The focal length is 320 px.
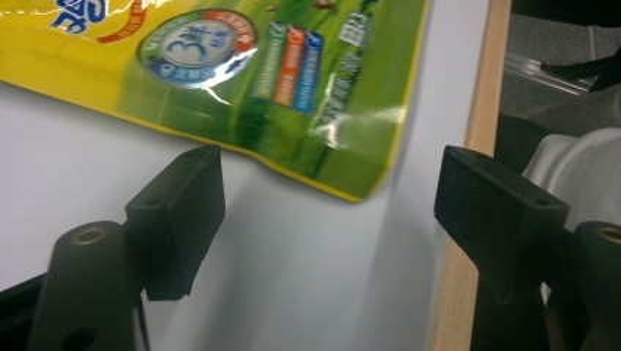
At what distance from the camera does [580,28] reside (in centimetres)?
102.2

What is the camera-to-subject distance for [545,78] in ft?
2.986

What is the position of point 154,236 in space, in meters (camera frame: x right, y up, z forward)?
(-0.035, -0.014, 0.072)

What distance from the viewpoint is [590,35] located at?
1.013 m

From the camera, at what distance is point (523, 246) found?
7.4 centimetres

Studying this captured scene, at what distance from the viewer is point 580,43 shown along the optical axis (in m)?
0.993

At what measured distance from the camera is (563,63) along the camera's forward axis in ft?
3.121

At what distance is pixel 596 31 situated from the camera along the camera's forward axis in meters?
1.023

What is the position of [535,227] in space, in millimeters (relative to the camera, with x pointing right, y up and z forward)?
(52, -12, 73)

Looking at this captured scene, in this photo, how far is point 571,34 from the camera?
100.5cm

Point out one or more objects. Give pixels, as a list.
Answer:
- pouch (293, 88)
